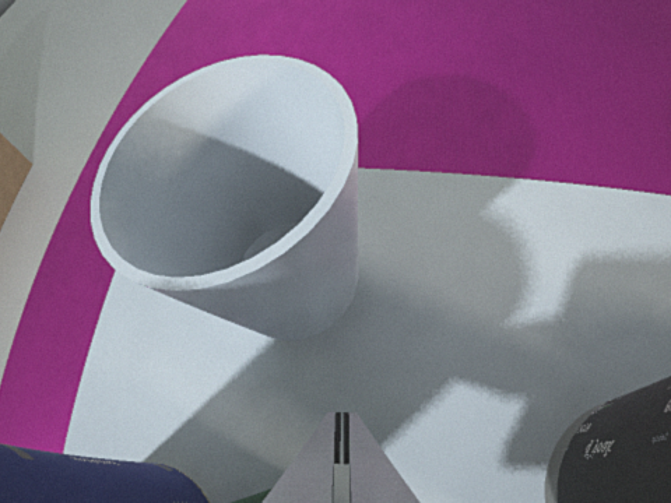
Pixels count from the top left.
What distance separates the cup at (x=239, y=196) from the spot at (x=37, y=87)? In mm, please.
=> 2842 mm
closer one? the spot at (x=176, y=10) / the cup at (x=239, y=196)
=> The cup at (x=239, y=196)
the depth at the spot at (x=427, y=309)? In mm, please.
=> 159 mm
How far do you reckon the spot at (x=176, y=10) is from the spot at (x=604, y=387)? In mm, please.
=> 2634 mm
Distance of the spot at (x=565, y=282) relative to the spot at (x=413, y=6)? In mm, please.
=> 196 mm
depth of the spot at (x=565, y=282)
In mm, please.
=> 152 mm
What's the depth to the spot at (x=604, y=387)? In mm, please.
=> 132 mm
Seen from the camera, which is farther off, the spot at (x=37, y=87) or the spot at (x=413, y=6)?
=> The spot at (x=37, y=87)
